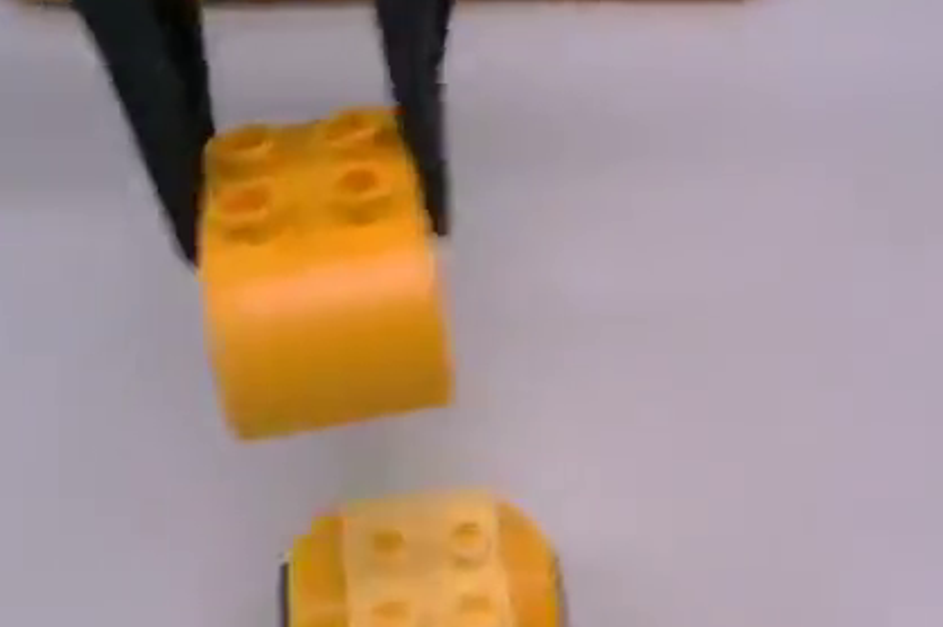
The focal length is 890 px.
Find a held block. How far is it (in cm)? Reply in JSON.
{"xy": [321, 278], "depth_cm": 11.9}
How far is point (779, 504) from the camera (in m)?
0.239
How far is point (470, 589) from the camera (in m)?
0.168
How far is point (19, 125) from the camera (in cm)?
32.2
